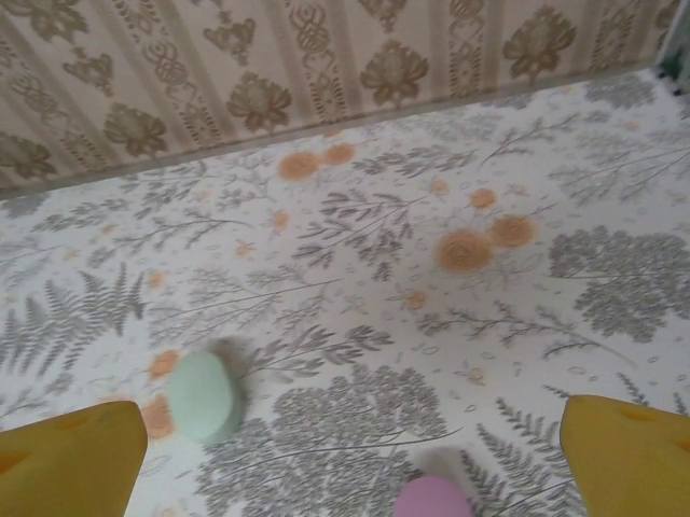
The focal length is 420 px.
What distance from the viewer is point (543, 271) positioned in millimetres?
294

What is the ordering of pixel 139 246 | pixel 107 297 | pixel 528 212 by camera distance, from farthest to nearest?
pixel 139 246 → pixel 107 297 → pixel 528 212

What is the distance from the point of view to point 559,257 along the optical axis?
0.298 metres

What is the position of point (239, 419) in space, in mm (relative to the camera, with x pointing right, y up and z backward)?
(-70, -104, -269)

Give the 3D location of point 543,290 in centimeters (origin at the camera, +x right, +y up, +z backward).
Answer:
(13.4, -2.2, -28.6)

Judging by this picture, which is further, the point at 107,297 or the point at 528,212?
the point at 107,297

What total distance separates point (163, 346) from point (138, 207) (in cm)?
16.7

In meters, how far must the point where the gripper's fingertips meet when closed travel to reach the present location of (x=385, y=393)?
0.182

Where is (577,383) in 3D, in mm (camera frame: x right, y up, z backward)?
(136, -75, -248)

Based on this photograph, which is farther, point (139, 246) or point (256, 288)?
point (139, 246)

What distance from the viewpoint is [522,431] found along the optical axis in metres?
0.240

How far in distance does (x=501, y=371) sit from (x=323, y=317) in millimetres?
125

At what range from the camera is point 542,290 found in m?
0.286

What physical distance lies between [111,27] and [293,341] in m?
0.324

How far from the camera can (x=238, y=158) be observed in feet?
1.413

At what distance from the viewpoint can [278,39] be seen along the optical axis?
0.388 m

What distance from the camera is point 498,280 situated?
29.7 centimetres

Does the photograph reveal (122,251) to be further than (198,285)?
Yes

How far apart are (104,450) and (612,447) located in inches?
3.78

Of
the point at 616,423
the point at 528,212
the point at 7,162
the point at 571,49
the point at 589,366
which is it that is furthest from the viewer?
the point at 7,162

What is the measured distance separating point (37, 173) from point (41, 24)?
195mm

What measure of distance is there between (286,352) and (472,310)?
132mm

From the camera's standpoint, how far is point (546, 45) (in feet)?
1.344

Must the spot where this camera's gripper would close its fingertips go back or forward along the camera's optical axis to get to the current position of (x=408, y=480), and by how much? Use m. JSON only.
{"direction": "forward", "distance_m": 0.143}

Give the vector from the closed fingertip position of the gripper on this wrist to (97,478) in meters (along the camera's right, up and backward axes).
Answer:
(-0.048, -0.006, 0.015)

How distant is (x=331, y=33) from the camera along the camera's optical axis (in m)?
0.388

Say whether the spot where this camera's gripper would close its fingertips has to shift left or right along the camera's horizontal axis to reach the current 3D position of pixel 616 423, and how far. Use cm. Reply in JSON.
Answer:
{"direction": "right", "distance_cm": 4.8}
